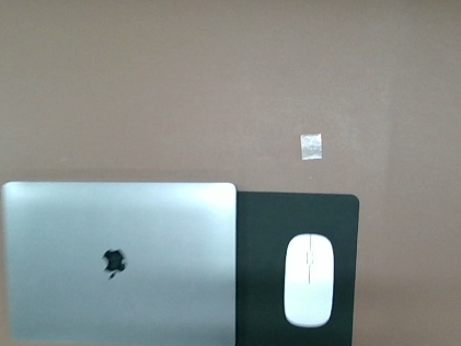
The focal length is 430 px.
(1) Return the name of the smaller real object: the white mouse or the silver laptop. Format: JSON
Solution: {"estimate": "white mouse"}
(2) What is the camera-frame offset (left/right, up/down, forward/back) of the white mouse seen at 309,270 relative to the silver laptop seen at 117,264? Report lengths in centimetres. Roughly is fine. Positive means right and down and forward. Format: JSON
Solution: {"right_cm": 24, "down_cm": 1, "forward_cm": -1}
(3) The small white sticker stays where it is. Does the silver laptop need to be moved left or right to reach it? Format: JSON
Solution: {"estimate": "right"}
